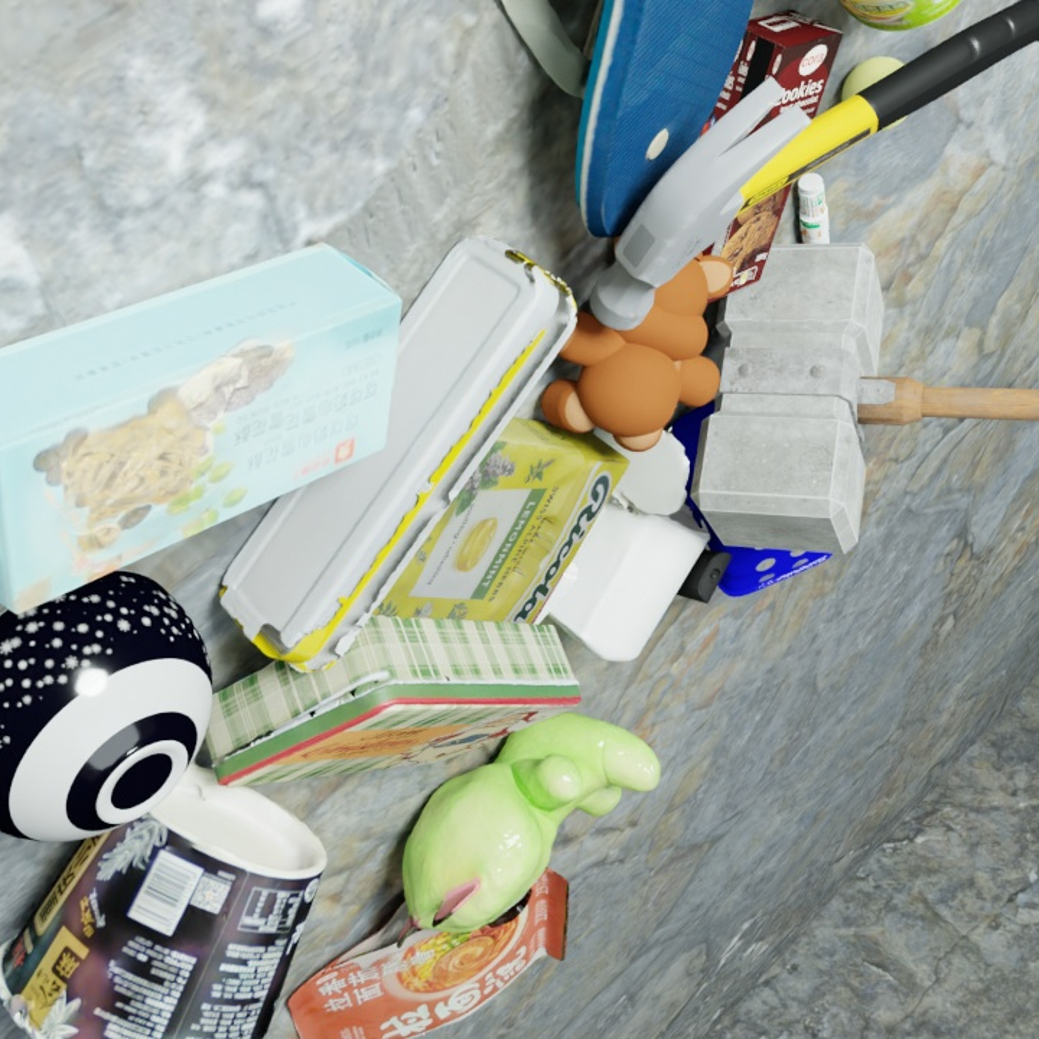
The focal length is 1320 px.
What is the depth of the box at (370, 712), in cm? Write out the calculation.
Endpoints: (206, 733), (576, 678)
Real size: about 19.7 cm
Apparent size = sqrt((576 - 206)^2 + (733 - 678)^2) = 374 px
Depth = focal length * real size / apparent size = 1320 * 19.7 / 374 = 69.5 cm
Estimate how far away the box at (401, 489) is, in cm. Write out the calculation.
Endpoints: (534, 262), (260, 652)
Real size: about 21.2 cm
Apparent size = sqrt((534 - 260)^2 + (652 - 262)^2) = 477 px
Depth = focal length * real size / apparent size = 1320 * 21.2 / 477 = 58.7 cm
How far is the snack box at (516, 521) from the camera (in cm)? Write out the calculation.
Endpoints: (377, 611), (626, 461)
Real size: about 15.3 cm
Apparent size = sqrt((626 - 377)^2 + (611 - 461)^2) = 291 px
Depth = focal length * real size / apparent size = 1320 * 15.3 / 291 = 69.4 cm
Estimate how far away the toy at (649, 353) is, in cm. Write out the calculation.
Endpoints: (546, 419), (729, 265)
Real size: about 12.4 cm
Apparent size = sqrt((729 - 546)^2 + (419 - 265)^2) = 239 px
Depth = focal length * real size / apparent size = 1320 * 12.4 / 239 = 68.5 cm
